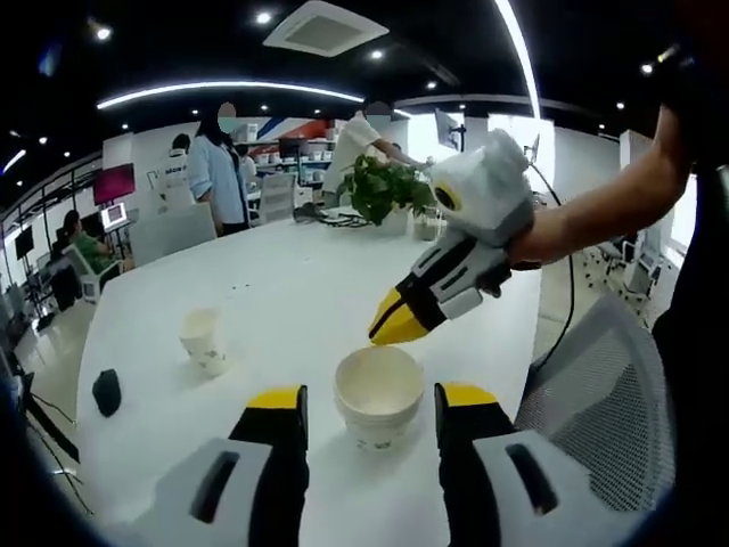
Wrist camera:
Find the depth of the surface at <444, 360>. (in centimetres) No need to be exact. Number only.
33
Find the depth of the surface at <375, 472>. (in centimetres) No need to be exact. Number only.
18
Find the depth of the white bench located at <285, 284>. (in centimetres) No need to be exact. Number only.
56
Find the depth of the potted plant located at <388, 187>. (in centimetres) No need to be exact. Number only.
77
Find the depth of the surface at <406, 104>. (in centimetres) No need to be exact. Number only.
469
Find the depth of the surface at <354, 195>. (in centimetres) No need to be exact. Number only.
87
